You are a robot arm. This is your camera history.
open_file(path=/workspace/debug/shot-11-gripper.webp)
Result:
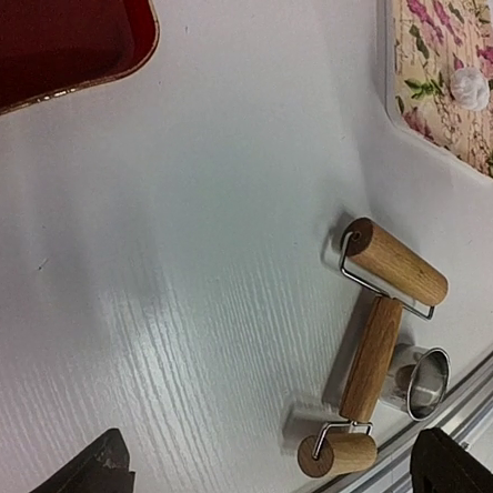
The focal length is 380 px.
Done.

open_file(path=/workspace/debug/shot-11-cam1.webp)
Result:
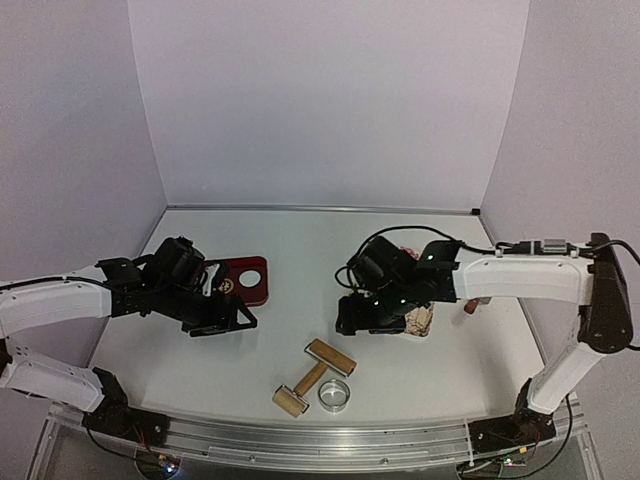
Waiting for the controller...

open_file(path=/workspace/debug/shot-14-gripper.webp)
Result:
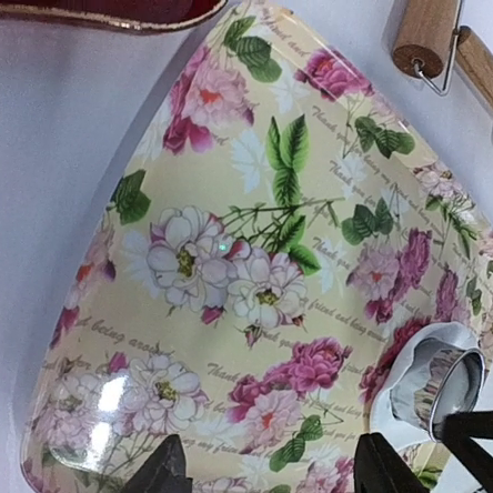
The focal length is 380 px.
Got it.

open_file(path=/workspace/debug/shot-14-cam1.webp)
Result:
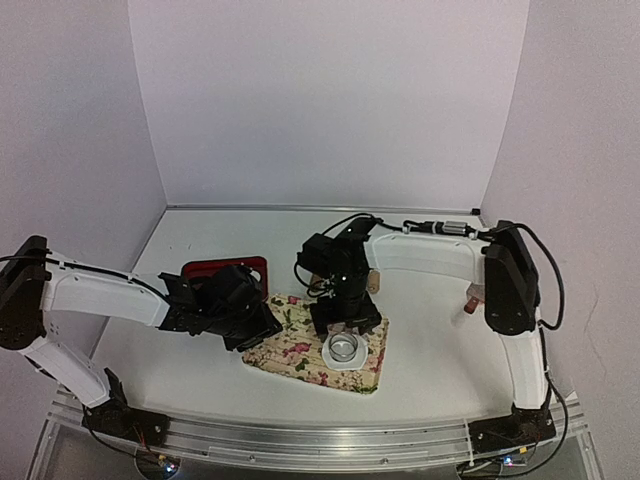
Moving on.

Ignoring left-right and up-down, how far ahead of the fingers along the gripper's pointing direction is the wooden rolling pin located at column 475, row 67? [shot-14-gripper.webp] roughly 0.178 m
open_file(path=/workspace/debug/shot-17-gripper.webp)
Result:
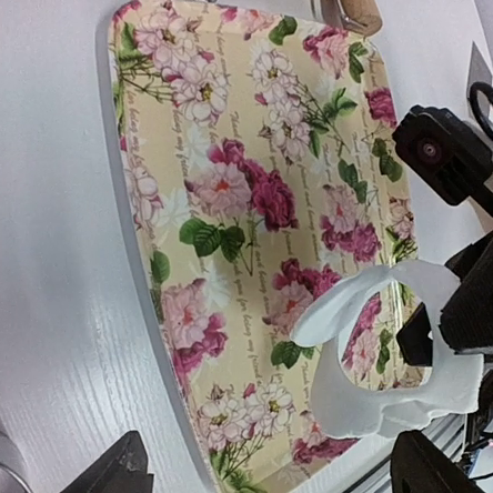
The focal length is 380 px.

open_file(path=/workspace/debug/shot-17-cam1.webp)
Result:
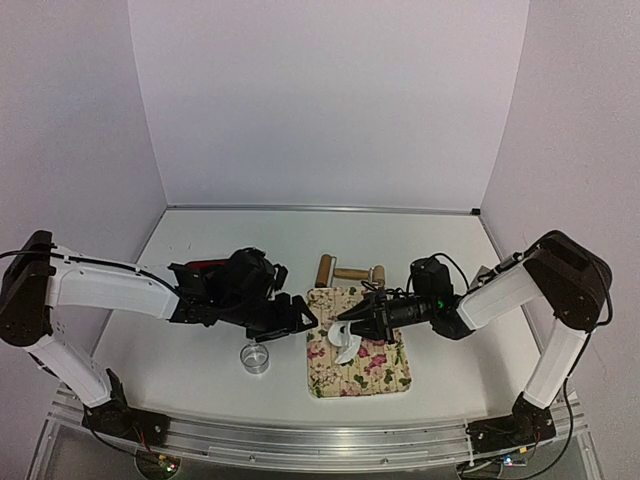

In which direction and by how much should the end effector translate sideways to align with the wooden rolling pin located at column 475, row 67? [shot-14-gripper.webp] right by 0.131 m
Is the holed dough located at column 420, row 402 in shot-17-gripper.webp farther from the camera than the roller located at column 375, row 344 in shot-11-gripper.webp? no
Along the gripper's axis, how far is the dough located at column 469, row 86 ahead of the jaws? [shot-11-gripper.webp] roughly 0.286 m
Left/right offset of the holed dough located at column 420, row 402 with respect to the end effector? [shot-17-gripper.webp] right by 0.059 m
